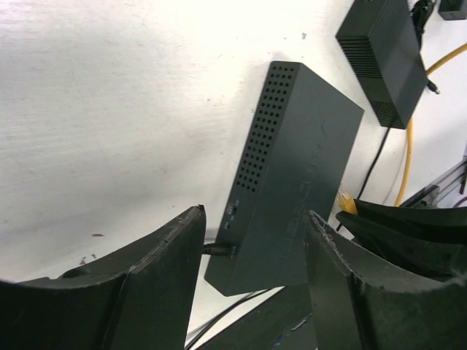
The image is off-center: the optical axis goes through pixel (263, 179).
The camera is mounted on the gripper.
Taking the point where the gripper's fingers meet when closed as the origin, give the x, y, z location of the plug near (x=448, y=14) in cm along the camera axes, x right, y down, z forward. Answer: (22.8, -21.5, 22.6)
